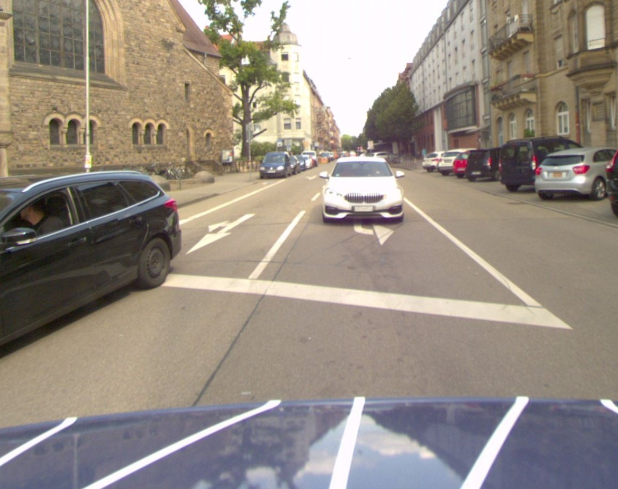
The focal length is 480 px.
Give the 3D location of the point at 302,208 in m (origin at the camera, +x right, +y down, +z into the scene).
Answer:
(-0.09, -1.13, 14.71)

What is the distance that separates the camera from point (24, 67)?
2533cm

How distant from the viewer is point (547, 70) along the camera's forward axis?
1012 inches

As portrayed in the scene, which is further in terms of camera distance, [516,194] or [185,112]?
[185,112]

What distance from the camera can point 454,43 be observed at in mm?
49695

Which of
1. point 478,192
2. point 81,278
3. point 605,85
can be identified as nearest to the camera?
point 81,278

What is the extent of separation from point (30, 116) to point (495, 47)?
29.0m

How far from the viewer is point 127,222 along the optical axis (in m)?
5.83

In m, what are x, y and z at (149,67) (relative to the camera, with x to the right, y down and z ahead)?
(-10.27, -11.58, 31.31)

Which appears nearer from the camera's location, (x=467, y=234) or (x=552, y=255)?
(x=552, y=255)

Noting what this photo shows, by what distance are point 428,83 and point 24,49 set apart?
190 feet

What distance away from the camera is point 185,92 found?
34186mm

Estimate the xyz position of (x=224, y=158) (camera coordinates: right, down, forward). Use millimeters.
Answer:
(-6582, -7064, 39531)

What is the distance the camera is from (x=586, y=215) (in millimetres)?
10922

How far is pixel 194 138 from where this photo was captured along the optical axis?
36.9 m

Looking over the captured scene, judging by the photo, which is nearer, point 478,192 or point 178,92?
point 478,192

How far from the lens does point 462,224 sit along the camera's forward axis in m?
10.6

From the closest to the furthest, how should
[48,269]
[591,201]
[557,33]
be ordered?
1. [48,269]
2. [591,201]
3. [557,33]

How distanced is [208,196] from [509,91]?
23471 millimetres

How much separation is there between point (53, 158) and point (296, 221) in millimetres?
20237

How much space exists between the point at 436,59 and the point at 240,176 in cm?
3944

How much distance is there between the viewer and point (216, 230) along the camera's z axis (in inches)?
455

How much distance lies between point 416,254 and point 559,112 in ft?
75.1
